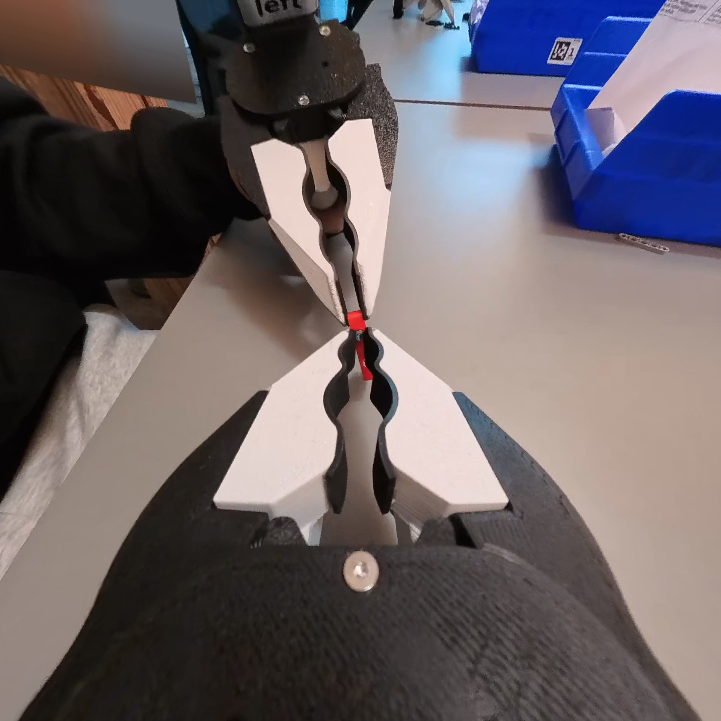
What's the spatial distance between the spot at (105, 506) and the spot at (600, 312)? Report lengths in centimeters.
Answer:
~33.6cm
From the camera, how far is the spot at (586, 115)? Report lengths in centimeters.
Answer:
It's about 31.3cm away.
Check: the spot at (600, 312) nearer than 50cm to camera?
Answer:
yes
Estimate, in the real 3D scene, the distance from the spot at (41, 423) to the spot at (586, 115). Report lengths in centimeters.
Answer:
Looks like 56.5cm.
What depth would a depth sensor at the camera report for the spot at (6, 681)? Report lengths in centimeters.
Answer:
Close to 11.9cm.
